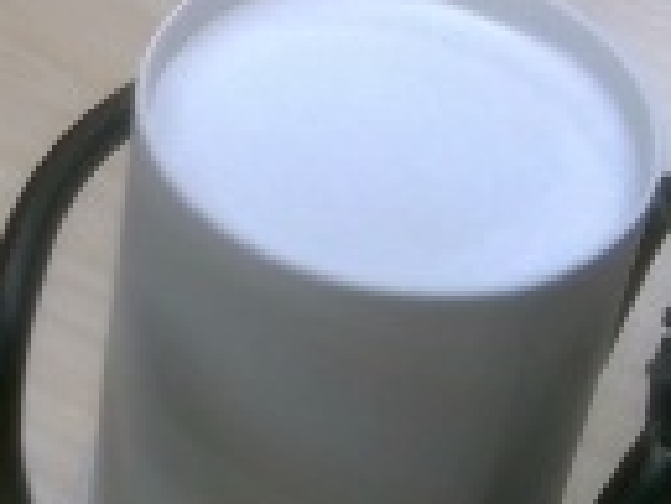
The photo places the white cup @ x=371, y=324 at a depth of 113 mm.
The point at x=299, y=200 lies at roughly 122 mm from the camera.
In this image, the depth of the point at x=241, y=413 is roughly 124 mm.
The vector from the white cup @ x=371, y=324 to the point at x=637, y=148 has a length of 40 mm.
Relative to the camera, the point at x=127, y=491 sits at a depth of 149 mm.
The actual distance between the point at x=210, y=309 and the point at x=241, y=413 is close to 13 mm.
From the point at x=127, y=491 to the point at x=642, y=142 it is 78 mm.
